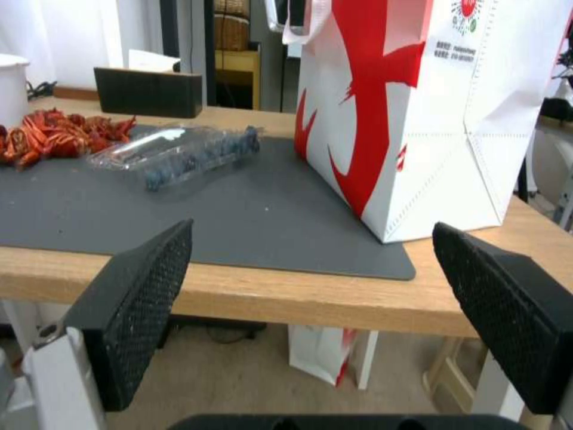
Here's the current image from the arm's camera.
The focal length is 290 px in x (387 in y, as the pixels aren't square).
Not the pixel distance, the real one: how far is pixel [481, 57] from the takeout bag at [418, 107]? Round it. 9 cm
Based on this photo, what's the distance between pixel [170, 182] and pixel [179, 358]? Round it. 97 cm
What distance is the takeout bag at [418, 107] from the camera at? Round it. 29 cm
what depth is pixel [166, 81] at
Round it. 67 cm
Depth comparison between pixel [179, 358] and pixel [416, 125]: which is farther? Pixel [179, 358]
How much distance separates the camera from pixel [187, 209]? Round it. 36 cm
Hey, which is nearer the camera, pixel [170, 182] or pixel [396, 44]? Pixel [396, 44]
